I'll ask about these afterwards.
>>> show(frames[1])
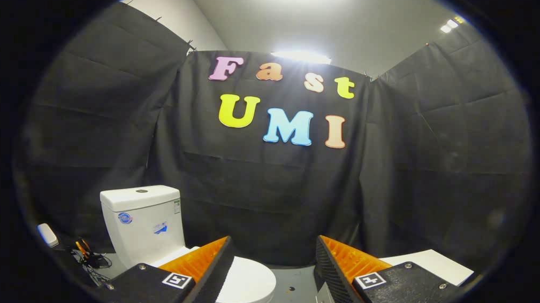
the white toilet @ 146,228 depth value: 43.5 centimeters
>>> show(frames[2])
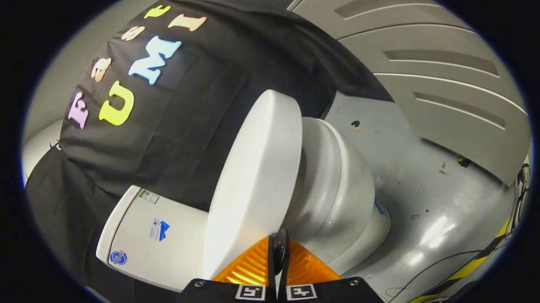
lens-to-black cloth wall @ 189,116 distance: 90.4 centimeters
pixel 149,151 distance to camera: 90.0 centimeters
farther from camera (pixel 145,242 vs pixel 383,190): pixel 383,190
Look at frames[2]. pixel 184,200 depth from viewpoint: 100.7 centimeters
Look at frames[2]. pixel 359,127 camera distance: 68.6 centimeters
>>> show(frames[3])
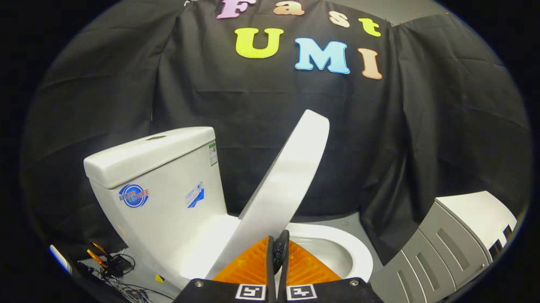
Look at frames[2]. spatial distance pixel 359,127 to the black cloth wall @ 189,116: 87.4 centimeters
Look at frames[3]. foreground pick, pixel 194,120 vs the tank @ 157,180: the tank @ 157,180
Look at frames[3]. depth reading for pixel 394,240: 76.7 centimeters
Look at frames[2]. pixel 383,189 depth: 46.1 centimeters
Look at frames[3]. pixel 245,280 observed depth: 7.1 centimeters
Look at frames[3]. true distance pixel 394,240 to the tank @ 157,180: 125.8 centimeters
